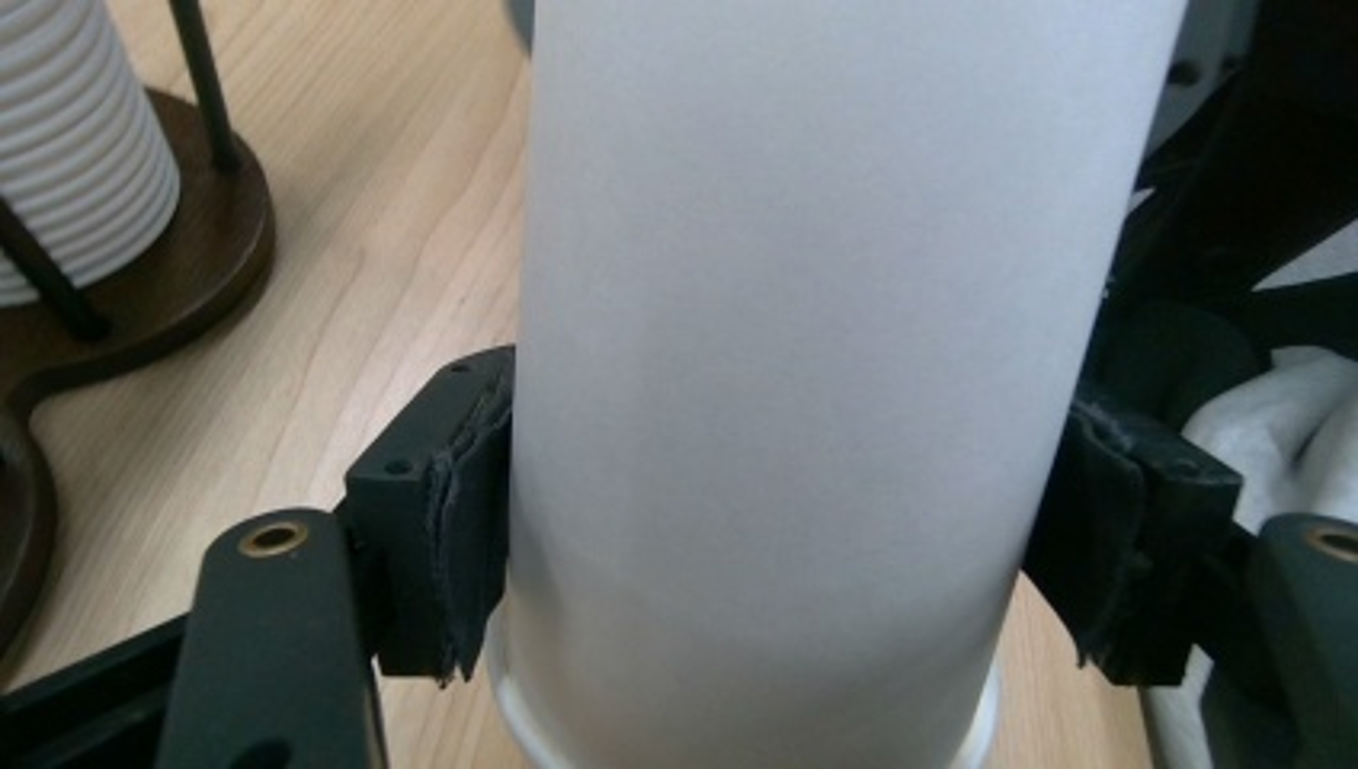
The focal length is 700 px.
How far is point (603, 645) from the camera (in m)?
0.077
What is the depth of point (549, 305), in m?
0.070
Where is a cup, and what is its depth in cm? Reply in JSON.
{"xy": [802, 322], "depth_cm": 5.9}
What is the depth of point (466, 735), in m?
0.152
